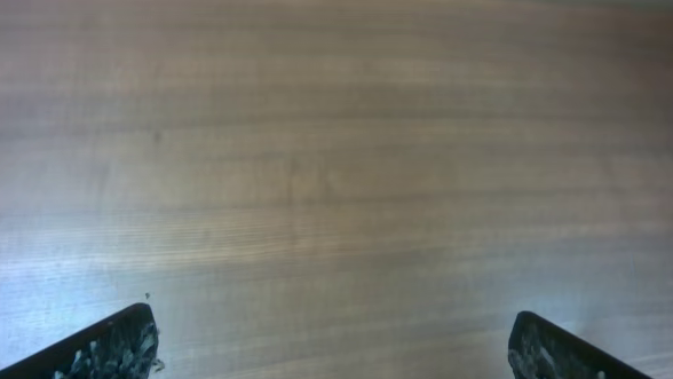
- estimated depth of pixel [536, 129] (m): 0.446
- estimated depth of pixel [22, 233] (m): 0.295
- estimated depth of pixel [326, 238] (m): 0.336
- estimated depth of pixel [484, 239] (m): 0.362
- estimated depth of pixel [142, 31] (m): 0.415
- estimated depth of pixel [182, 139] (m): 0.360
